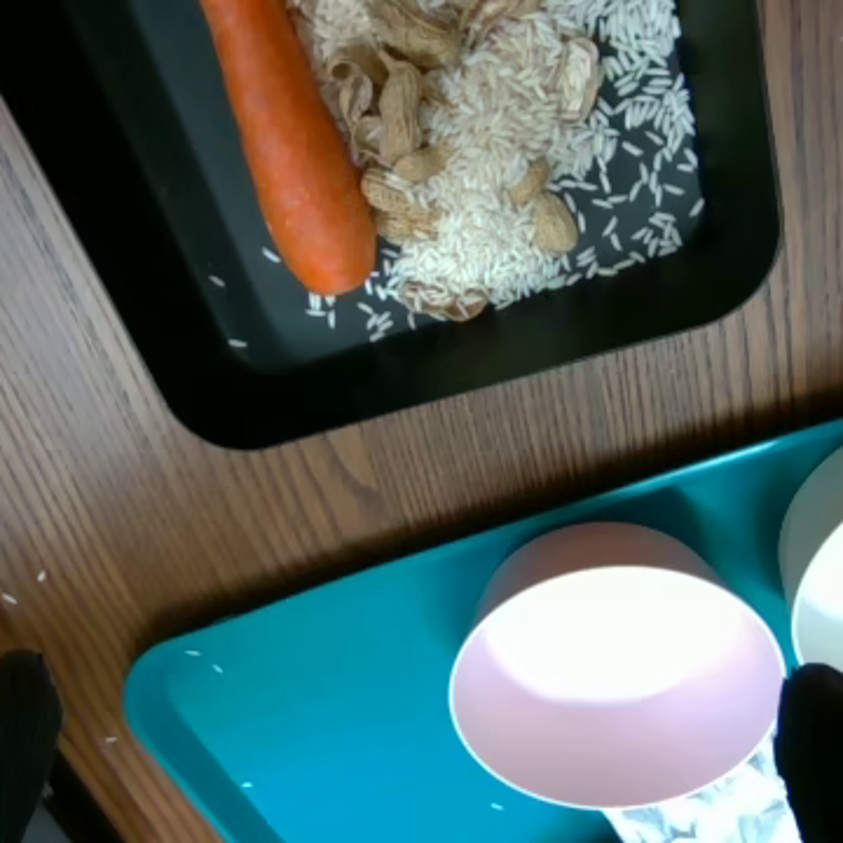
Which half, bottom or top, does the black tray @ (101,62) occupy after the frame is given a three-quarter turn anticlockwise? -> top
Would lifting the small pink round bowl @ (617,677) straight up in the picture leave it on the left side of the image? -> no
